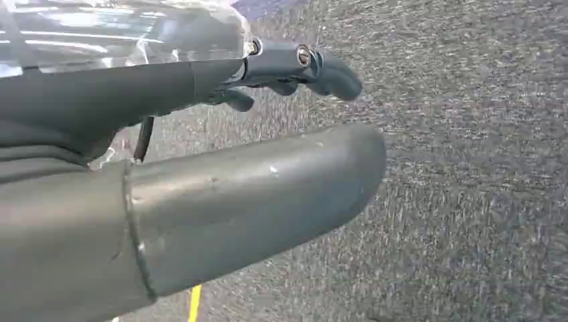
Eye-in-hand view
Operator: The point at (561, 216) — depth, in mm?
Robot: Roughly 195 mm.
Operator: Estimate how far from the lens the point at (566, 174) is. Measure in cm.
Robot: Roughly 19.7 cm.
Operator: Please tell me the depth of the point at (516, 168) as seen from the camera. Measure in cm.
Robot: Roughly 21.4 cm.
